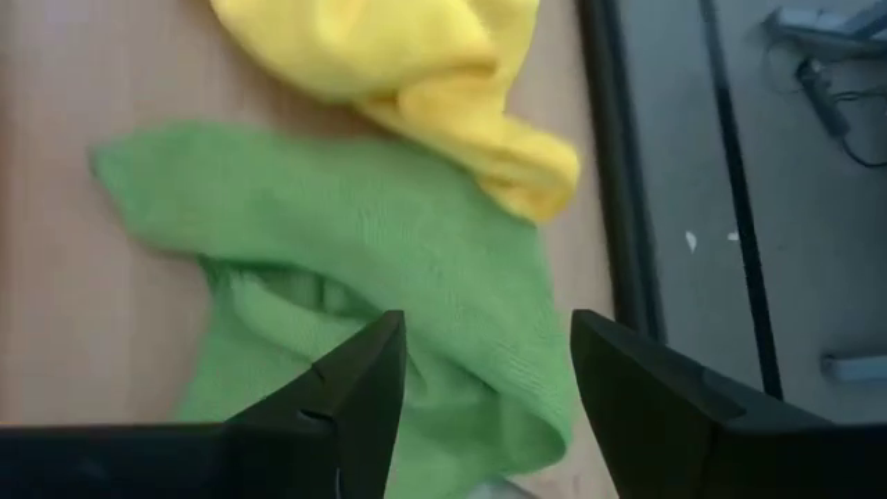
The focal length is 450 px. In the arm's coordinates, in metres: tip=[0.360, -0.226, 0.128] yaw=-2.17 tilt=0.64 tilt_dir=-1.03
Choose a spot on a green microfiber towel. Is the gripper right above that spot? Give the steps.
Green microfiber towel: at (376, 250)
Where the gripper would land: (413, 336)
Offset right in the picture ≈ -0.017 m
Offset up in the picture ≈ 0.036 m
Picture right, in the arm's axes = (cos(yaw), sin(yaw)) = (cos(-2.17), sin(-2.17)) = (-0.564, -0.826)
Picture up, in the arm's axes = (-sin(yaw), cos(yaw)) = (0.826, -0.564)
Move = offset right * picture right + offset up * picture up = -0.017 * (-0.564, -0.826) + 0.036 * (0.826, -0.564) = (0.039, -0.006) m
New position = tip + move = (0.360, -0.226) + (0.039, -0.006) = (0.399, -0.232) m
Distance to move = sqrt(0.039^2 + (-0.006)^2) = 0.039 m
Lined up (within 0.02 m)? 0.039 >= 0.02, so no
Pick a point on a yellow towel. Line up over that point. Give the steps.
Yellow towel: at (417, 69)
Where the gripper would land: (413, 336)
Offset right in the picture ≈ -0.008 m
Offset up in the picture ≈ 0.104 m
Picture right, in the arm's axes = (cos(yaw), sin(yaw)) = (cos(-2.17), sin(-2.17)) = (-0.564, -0.826)
Picture up, in the arm's axes = (-sin(yaw), cos(yaw)) = (0.826, -0.564)
Move = offset right * picture right + offset up * picture up = -0.008 * (-0.564, -0.826) + 0.104 * (0.826, -0.564) = (0.090, -0.052) m
New position = tip + move = (0.360, -0.226) + (0.090, -0.052) = (0.450, -0.278) m
Distance to move = sqrt(0.090^2 + (-0.052)^2) = 0.104 m
Already lined up (within 0.02 m)? 0.104 >= 0.02, so no
